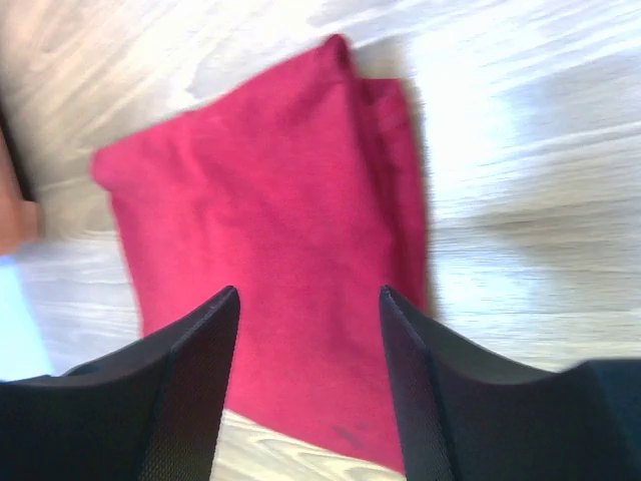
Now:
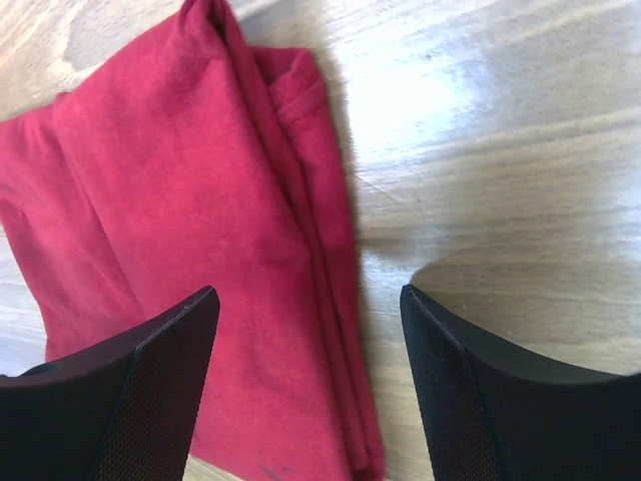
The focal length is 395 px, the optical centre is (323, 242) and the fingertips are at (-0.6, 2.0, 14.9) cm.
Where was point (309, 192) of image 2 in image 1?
[395, 189]
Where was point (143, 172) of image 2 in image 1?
[260, 170]
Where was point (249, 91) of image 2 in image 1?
[358, 109]
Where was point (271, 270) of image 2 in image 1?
[357, 252]
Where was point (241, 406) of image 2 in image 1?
[325, 370]
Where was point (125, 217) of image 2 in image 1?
[236, 213]
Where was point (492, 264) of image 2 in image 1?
[547, 244]
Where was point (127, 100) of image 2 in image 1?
[262, 113]
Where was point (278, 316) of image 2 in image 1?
[363, 290]
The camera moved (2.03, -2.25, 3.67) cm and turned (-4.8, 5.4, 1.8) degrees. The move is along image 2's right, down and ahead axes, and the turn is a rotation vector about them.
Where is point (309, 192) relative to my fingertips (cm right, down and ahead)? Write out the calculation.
In image 1: (395, 189)
Lens distortion: small
Without the rotation = (395, 189) rotated by (4.8, -5.4, -1.8) degrees = (356, 154)
Parallax in x = 356 - 309 = 47 px
Pixels from centre = 356 - 323 = 33 px
Depth = (focal length · move right - pixels from centre · move ahead) / parallax = (395 · 2.03 - 33 · 3.67) / 47 = (801.85 - 121.11) / 47 = 680.74 / 47 = 14.5 cm
Right of the camera = (x - centre x) · depth / focal length = (309 - 323) · 14.5 / 395 = -0.5 cm
Down from the camera = (y - centre y) · depth / focal length = (192 - 242) · 14.5 / 395 = -1.8 cm
Offset = (right, down, depth) - fingertips = (-0.5, -1.8, 14.5) - (-0.6, 2.0, 14.9) = (0.1, -3.8, -0.4) cm
Would closing now pinch that exact spot? no
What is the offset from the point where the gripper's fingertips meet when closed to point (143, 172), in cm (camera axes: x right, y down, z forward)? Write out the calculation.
In image 1: (260, 170)
Lens distortion: small
Without the rotation = (260, 170) rotated by (4.8, -5.4, -1.8) degrees = (217, 136)
Parallax in x = 217 - 143 = 74 px
Pixels from centre = 217 - 323 = -106 px
Depth = (focal length · move right - pixels from centre · move ahead) / parallax = (395 · 2.03 - (-106) · 3.67) / 74 = (801.85 - (-389.02)) / 74 = 1190.87 / 74 = 16.1 cm
Right of the camera = (x - centre x) · depth / focal length = (143 - 323) · 16.1 / 395 = -7.3 cm
Down from the camera = (y - centre y) · depth / focal length = (172 - 242) · 16.1 / 395 = -2.9 cm
Offset = (right, down, depth) - fingertips = (-7.3, -2.9, 16.1) - (-0.6, 2.0, 14.9) = (-6.7, -4.9, 1.2) cm
Would closing now pinch that exact spot? no
